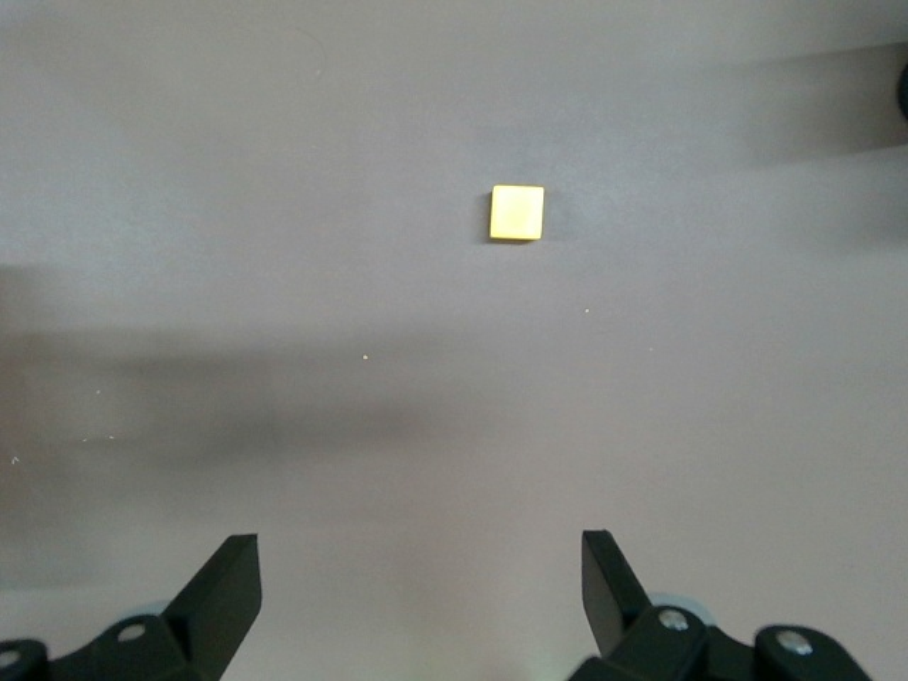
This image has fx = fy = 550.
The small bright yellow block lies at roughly 21.0 inches from the camera.
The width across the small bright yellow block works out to 2.0 inches.
